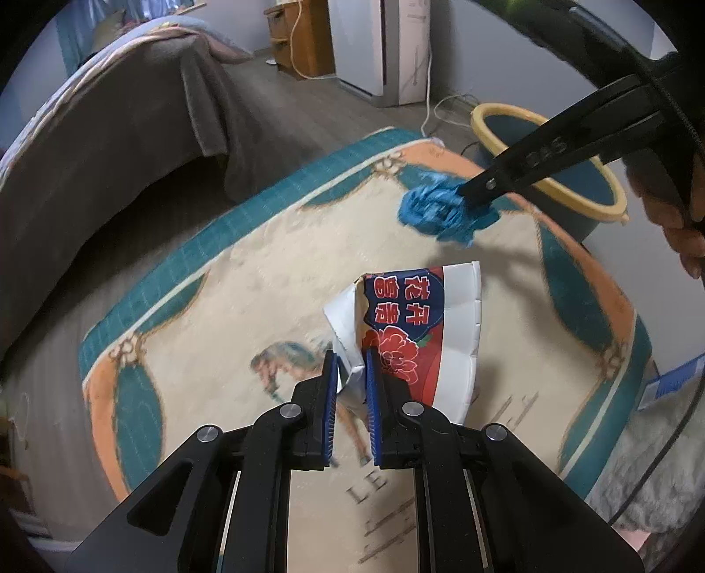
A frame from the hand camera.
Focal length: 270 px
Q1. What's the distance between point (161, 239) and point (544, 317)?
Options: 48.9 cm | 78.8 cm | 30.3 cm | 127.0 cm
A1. 78.8 cm

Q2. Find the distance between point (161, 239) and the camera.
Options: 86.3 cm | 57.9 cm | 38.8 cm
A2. 57.9 cm

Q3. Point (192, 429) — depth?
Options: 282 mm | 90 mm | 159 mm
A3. 159 mm

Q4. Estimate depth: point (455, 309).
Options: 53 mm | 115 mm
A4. 115 mm

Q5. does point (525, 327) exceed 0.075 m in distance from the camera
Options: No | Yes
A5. Yes

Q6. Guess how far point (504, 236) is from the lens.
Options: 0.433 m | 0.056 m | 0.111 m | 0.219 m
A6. 0.219 m

